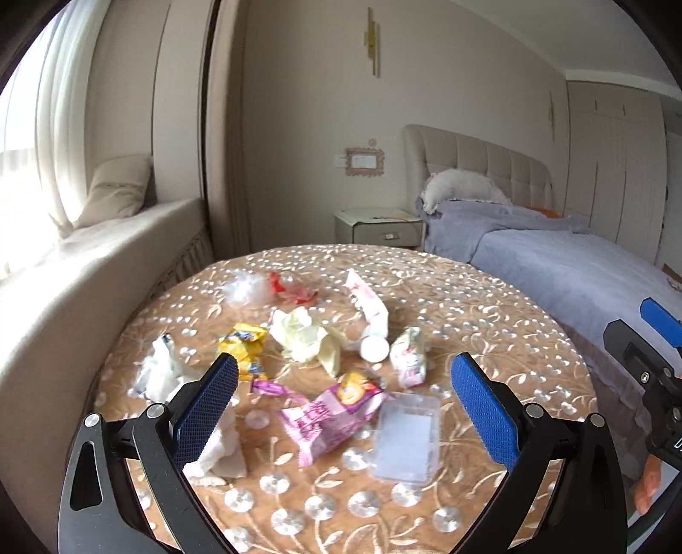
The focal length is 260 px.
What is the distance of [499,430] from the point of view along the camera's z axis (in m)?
0.063

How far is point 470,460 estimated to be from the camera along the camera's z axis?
181mm

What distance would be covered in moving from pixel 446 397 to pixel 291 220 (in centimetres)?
156.4

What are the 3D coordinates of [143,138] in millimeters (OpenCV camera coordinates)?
(-974, -718, 851)

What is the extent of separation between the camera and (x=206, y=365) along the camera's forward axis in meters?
0.291

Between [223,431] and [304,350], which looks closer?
[223,431]

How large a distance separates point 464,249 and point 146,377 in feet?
4.403

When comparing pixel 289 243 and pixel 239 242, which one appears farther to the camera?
pixel 289 243

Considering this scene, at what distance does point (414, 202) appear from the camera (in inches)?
64.96

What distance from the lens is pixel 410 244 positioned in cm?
155.7

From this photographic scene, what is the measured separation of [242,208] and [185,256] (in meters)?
0.553

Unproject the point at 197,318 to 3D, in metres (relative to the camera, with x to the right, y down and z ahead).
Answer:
(-0.238, 0.055, 0.382)

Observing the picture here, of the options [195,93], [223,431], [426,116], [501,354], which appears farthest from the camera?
[426,116]

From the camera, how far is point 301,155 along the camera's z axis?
148.9 cm

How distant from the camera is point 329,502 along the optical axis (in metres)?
0.156

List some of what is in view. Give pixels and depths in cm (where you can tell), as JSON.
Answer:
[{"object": "small white-and-pink packet", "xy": [408, 355], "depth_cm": 26.4}, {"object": "pink snack bag", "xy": [330, 416], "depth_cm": 19.8}, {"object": "yellow wrapper", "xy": [244, 346], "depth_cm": 27.5}, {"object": "crumpled yellow paper", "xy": [304, 336], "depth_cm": 25.4}, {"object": "tan flowered cloth", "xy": [489, 323], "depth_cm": 38.1}, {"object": "clear plastic tray", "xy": [407, 438]}]

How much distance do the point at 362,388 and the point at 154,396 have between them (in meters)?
0.215

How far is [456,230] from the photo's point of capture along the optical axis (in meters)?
1.272
